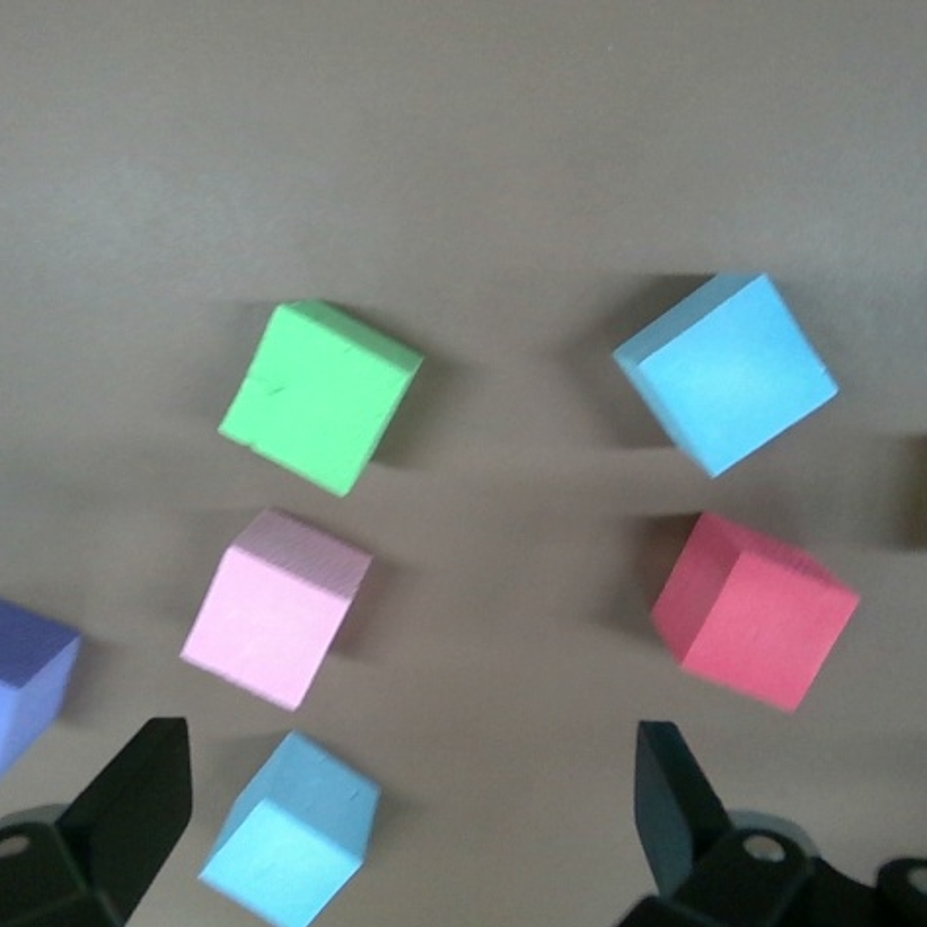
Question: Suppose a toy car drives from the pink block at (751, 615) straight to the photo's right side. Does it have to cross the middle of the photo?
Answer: no

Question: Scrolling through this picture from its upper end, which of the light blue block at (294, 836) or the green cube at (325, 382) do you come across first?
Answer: the green cube

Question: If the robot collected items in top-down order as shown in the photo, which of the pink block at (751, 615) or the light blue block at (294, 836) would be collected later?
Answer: the light blue block

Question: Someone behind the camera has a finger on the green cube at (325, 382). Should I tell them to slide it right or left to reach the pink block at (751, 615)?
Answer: right

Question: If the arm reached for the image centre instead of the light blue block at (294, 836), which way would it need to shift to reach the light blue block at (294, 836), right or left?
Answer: left

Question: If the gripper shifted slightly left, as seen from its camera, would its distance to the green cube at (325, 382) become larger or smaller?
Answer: smaller

